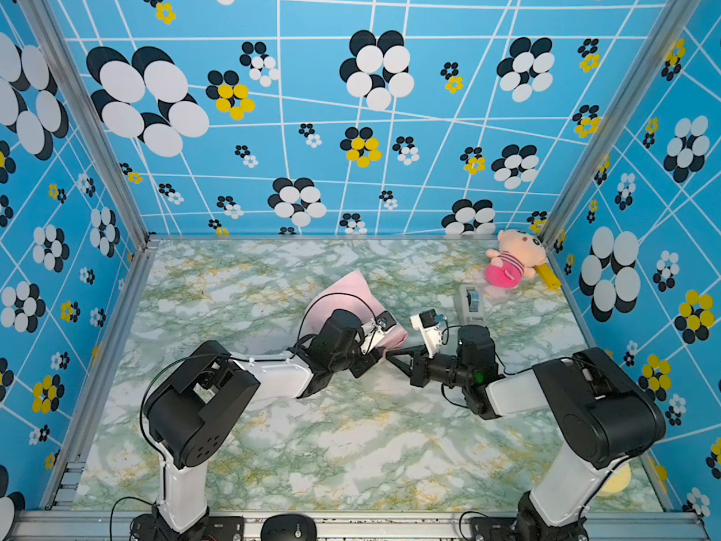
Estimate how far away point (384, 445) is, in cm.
86.3
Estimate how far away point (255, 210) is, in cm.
120.6
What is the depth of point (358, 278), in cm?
98.7
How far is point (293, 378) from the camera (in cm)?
64.6
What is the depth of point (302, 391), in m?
0.69
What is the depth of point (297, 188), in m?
1.15
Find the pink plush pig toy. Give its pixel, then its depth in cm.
(518, 255), 109.9 cm
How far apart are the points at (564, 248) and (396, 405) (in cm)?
69.7
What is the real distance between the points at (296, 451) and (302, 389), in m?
0.25
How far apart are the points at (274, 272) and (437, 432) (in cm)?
56.7
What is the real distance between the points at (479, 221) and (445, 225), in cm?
9.5
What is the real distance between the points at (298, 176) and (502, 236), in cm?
57.4
